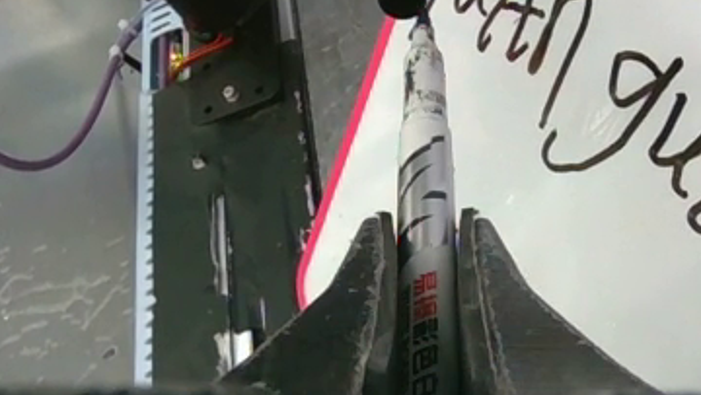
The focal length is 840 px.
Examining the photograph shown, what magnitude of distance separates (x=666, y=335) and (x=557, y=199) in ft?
0.211

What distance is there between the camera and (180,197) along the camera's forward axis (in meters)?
0.581

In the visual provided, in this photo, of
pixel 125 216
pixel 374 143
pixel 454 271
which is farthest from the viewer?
pixel 125 216

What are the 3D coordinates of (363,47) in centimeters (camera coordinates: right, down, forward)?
(1.0, -10.3, 57.6)

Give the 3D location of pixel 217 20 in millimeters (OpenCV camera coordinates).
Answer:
(-94, -127, 608)

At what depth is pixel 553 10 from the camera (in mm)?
304

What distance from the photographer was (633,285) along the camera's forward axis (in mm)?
290

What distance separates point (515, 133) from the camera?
328 mm

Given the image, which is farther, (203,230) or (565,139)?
(203,230)

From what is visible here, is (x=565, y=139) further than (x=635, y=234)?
Yes

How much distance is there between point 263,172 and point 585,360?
19.10 inches

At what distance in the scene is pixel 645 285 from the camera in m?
0.285

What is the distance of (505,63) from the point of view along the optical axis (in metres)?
0.328

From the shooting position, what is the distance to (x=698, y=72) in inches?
10.16

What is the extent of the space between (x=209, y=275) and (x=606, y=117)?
0.316m

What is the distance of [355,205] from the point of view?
408 mm

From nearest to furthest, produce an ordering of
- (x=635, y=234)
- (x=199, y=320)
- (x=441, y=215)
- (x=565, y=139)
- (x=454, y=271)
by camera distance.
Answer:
(x=454, y=271) < (x=441, y=215) < (x=635, y=234) < (x=565, y=139) < (x=199, y=320)

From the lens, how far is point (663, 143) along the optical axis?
0.272 metres

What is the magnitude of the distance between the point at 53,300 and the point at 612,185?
42.0cm

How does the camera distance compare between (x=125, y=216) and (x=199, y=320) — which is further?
(x=125, y=216)

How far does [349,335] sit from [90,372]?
0.490 meters

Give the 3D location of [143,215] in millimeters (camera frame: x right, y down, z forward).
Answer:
(-138, 11, 589)
